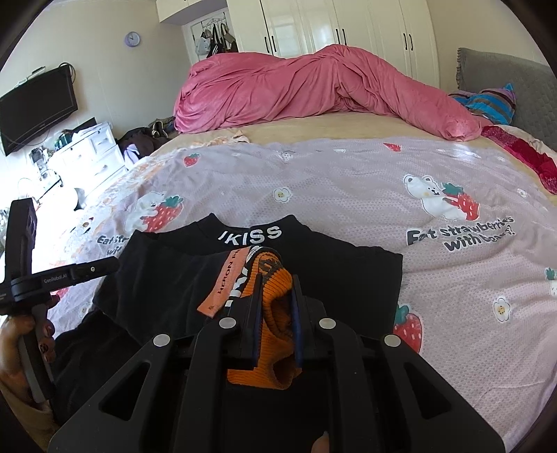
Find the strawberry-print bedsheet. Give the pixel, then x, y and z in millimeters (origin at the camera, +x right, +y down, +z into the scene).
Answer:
[348,181], at (132, -87, 373)

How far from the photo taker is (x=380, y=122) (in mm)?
750

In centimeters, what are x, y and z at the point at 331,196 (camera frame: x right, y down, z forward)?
(9.1, -5.3, 34.3)

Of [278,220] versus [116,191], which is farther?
[116,191]

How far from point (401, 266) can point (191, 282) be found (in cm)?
24.1

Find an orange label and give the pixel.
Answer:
(226,285)

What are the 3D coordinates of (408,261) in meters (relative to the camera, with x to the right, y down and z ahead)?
(0.157, 0.040, 0.218)

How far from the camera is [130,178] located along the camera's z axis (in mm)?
697

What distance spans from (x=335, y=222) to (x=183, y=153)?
58.3 centimetres

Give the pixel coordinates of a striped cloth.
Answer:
(494, 101)

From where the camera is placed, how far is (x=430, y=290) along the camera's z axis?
0.599ft

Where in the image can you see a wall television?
(34, 108)

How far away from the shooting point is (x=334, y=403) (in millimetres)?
42

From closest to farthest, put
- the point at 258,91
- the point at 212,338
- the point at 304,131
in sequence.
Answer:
the point at 212,338, the point at 304,131, the point at 258,91

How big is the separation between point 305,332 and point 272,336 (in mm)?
34

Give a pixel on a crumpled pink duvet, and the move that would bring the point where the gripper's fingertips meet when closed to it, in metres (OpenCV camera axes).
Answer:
(313, 94), offset (0.176, -0.693, 0.758)

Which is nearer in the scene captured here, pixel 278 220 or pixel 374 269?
pixel 374 269

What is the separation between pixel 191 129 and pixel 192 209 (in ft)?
3.251

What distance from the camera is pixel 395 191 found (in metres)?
0.325

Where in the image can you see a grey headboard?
(534, 93)

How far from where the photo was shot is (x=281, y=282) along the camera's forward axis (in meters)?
0.108

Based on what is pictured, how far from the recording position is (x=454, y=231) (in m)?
0.232

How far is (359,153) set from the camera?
464 mm
